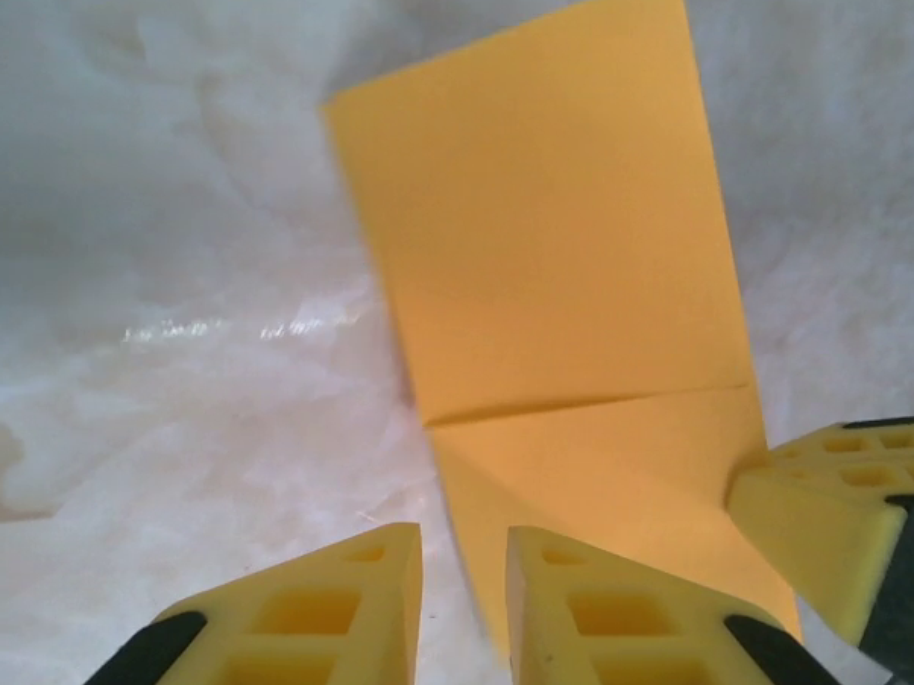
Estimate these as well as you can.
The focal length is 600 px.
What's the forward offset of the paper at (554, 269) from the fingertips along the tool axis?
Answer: Still 7.9 centimetres.
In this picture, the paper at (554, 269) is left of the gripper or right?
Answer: Right, as far as I can tell.
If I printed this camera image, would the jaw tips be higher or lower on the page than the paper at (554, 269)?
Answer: In the camera image, the jaw tips appear lower than the paper at (554, 269).
